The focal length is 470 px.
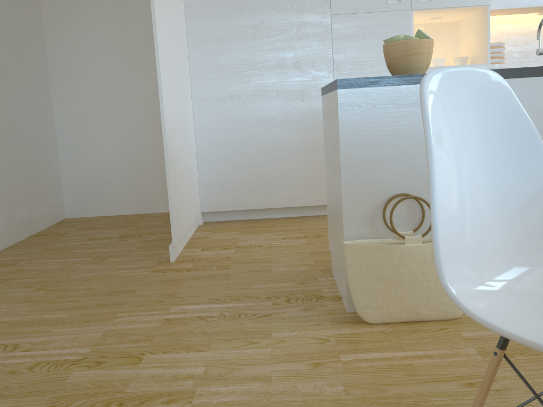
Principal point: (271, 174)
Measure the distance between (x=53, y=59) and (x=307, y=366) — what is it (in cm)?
373

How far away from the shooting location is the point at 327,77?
3588mm

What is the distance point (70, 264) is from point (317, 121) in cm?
200

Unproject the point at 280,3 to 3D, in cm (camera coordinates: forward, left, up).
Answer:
(352, -7, 128)

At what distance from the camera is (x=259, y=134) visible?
364cm

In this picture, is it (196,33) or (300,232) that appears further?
(196,33)

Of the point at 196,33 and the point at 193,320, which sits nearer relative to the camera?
the point at 193,320

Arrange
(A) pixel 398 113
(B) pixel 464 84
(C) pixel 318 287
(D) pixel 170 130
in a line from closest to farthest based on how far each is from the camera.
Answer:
(B) pixel 464 84
(A) pixel 398 113
(C) pixel 318 287
(D) pixel 170 130

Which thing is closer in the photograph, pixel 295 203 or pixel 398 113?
pixel 398 113

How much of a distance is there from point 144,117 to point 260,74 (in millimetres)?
1264

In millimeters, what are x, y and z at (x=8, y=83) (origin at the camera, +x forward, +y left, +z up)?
(3536, 1980, 678)

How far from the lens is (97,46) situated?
416 centimetres

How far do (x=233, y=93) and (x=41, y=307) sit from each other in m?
2.03

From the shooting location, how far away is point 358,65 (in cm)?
358

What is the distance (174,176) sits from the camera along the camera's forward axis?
9.29 ft

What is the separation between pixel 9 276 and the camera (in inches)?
106

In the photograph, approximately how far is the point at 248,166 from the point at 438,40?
203 centimetres

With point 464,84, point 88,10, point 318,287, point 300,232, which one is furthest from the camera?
point 88,10

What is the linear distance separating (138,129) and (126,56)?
0.64 m

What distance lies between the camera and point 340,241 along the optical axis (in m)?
2.01

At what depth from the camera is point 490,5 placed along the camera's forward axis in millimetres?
3711

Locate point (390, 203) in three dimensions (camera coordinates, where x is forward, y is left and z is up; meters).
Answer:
(1.88, -0.48, -0.12)

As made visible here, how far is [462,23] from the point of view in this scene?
4.02 meters
